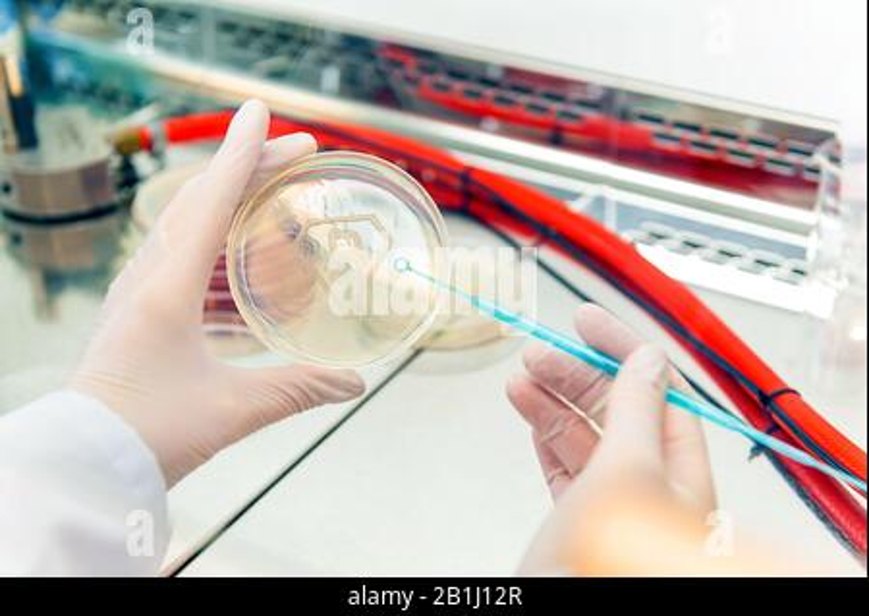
Please work out how wide the petri dish located at (336, 259) is. In millimetres, please. Number only. 90
Give your best guess for how wide the white latex glove located at (170, 321) is. In millimetres, please. Number only. 112
Depth to the white latex glove located at (170, 321), please. In millimetres, please. Number only. 630
